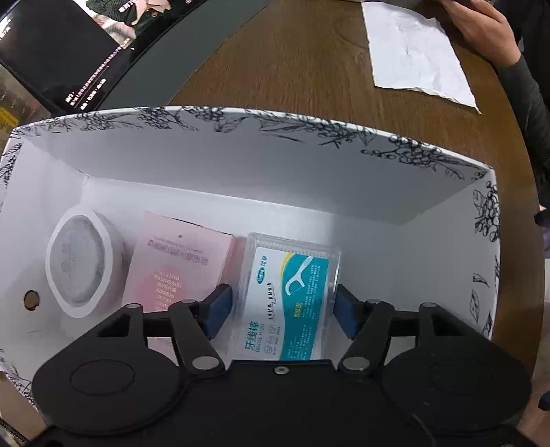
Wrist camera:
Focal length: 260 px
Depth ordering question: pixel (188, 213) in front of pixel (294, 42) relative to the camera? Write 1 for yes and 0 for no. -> 1
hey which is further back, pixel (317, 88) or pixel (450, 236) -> pixel (317, 88)
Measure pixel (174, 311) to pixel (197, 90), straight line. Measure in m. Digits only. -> 0.194
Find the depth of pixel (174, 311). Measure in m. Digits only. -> 0.091
